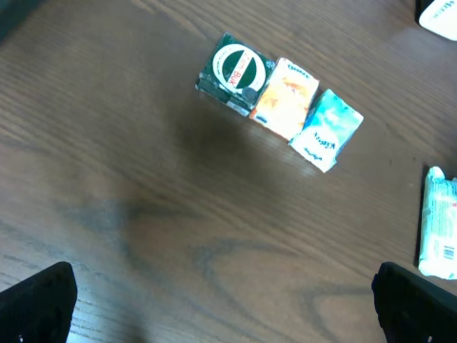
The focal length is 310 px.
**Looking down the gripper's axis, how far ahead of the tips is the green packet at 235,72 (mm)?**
248 mm.

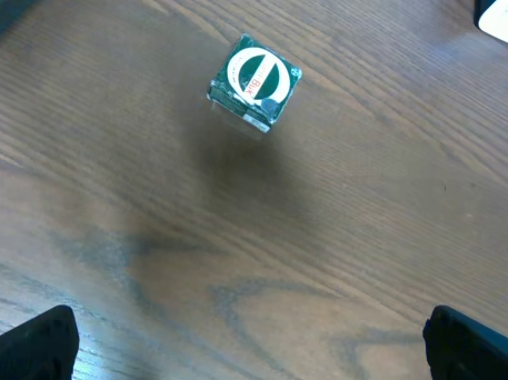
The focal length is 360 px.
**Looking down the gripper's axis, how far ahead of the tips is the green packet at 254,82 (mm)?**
242 mm.

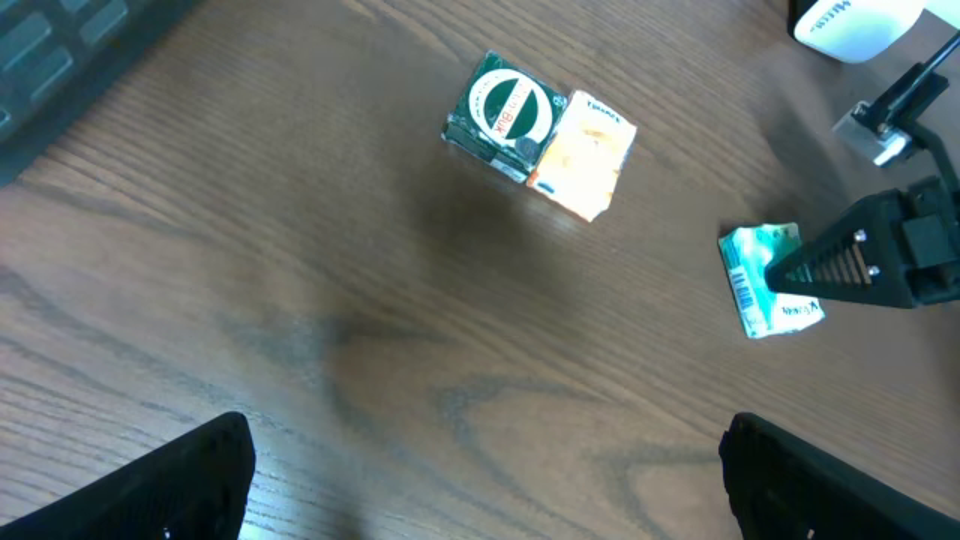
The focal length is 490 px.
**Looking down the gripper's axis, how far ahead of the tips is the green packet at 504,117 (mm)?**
246 mm.

